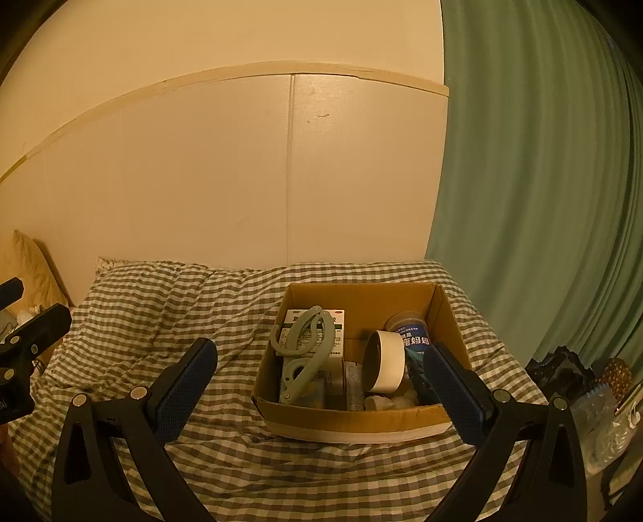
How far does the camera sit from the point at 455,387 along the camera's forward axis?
0.242 feet

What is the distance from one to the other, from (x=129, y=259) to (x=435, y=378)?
687mm

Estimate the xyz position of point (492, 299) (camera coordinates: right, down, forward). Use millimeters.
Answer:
(606, 109, 727)

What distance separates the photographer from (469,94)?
0.39 metres

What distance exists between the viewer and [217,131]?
1.298ft

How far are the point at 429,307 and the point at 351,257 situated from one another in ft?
0.80

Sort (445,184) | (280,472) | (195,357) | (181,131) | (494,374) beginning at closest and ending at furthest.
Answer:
(195,357), (280,472), (494,374), (181,131), (445,184)

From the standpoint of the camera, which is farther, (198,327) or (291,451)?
(198,327)

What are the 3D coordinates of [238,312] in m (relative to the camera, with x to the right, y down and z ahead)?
(-0.151, 0.079, 0.428)

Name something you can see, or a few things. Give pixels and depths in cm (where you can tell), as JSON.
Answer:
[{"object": "green curtain", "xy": [542, 180]}, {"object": "cardboard box", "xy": [358, 423], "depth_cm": 18.9}, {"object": "white tape roll", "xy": [387, 368], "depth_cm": 25.0}, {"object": "checked bedspread", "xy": [169, 318], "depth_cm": 40.0}, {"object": "green plastic hanger hook", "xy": [305, 349]}, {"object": "blue-labelled jar", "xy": [410, 331], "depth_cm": 30.8}]

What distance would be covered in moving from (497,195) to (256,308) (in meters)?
0.69

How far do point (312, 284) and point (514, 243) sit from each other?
691 millimetres

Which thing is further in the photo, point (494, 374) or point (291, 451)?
point (494, 374)

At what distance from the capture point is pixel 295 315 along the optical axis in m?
0.30

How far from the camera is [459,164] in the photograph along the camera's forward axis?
1.549 ft

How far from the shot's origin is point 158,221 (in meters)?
0.47

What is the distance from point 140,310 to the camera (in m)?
0.38

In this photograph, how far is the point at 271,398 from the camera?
0.22 m
